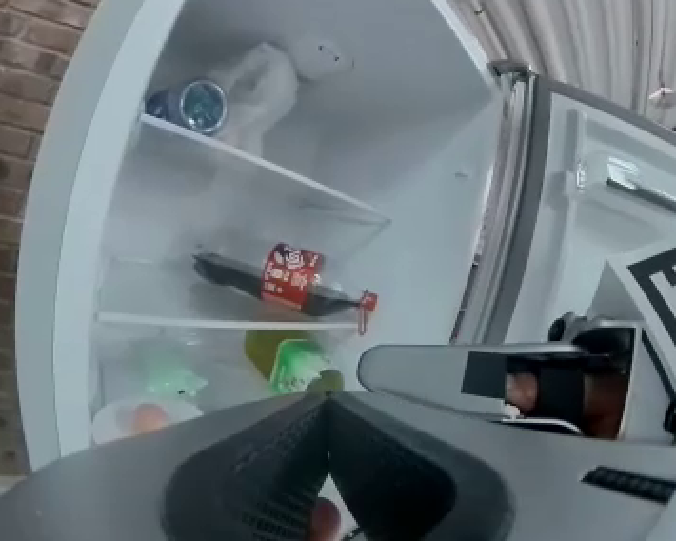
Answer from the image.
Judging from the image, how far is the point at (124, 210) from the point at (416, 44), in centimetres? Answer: 54.5 cm
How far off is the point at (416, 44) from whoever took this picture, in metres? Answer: 0.312 m
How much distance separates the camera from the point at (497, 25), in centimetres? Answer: 112.3 cm
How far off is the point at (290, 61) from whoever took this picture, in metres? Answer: 0.370 m
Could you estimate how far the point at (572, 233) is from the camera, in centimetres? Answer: 32.1 cm
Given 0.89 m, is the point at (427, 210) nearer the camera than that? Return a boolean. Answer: true
